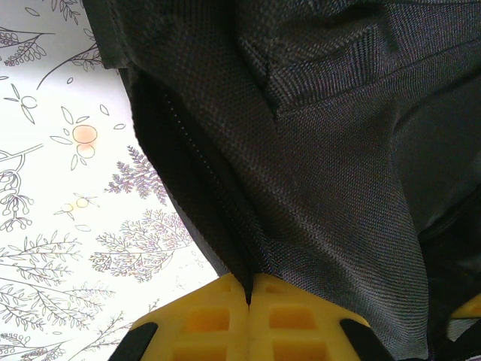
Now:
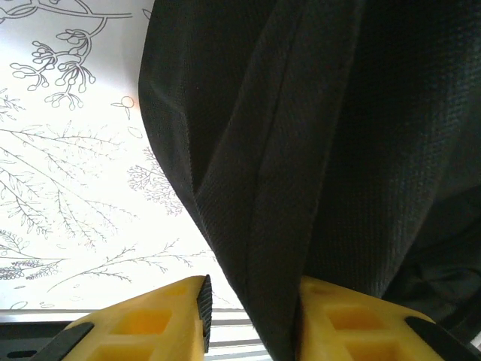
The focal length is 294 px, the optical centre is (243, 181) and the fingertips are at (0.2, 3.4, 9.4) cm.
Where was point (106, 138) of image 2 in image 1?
[60, 240]
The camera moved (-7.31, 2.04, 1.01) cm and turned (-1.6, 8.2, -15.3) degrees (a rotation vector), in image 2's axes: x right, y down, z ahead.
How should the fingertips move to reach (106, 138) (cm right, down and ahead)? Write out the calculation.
Same point in image 1: (60, 240)
Lens distortion: small
With the camera's turn undone = (60, 240) rotated by (1.6, -8.2, 15.3) degrees = (-13, 176)
Shift in x = -13 - 106 = -119 px
Pixels from centre = -13 - 243 = -256 px
Depth = (focal length * move right - pixels from centre * move ahead) / shift = (294 * (-7.31) - (-256) * 1.01) / (-119) = (-2149.14 - (-258.56)) / (-119) = -1890.58 / (-119) = 15.9 cm
Right of the camera = (x - centre x) * depth / focal length = (106 - 243) * 15.9 / 294 = -7.4 cm
Down from the camera = (y - centre y) * depth / focal length = (138 - 181) * 15.9 / 294 = -2.3 cm
Offset = (right, down, depth) - fingertips = (-7.4, -2.3, 15.9) - (0.2, 3.4, 9.4) = (-7.6, -5.7, 6.5) cm
If I closed now, would that point be between the fingertips? no
